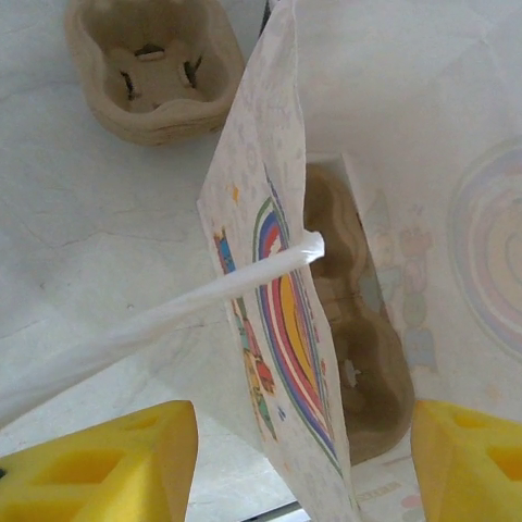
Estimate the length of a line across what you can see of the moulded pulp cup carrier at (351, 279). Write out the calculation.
Real span ≈ 21.2 cm
Endpoints: (328, 168), (387, 450)
Span in the image = sqrt((387 - 328)^2 + (450 - 168)^2) = 288 px
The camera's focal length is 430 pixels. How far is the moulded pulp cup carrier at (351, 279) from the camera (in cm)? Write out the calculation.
Depth = focal length * real span / span in the image = 430 * 21.2 / 288 = 31.7 cm
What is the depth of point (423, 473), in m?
0.09
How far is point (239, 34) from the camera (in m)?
0.38
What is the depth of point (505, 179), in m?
0.22
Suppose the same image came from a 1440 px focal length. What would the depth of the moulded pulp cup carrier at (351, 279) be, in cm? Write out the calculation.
Depth = focal length * real span / span in the image = 1440 * 21.2 / 288 = 106.0 cm
